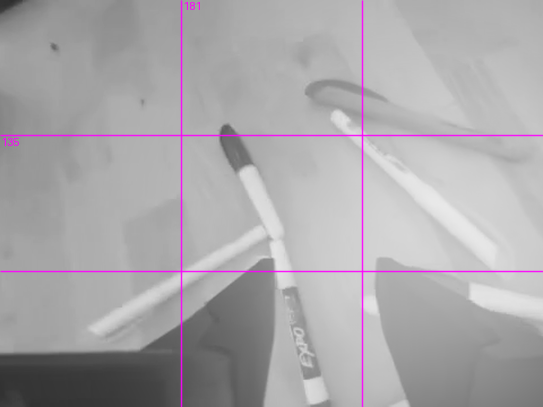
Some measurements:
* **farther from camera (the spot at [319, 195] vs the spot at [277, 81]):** The spot at [277, 81]
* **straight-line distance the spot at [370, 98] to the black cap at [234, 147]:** 91 mm
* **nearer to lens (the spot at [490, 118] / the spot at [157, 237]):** The spot at [490, 118]
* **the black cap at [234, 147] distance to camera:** 240 mm
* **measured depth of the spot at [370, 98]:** 223 mm
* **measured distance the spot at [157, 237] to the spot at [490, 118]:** 222 mm
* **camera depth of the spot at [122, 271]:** 248 mm
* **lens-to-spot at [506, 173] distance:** 198 mm
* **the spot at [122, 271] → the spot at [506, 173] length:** 244 mm
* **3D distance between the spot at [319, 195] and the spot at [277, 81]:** 91 mm
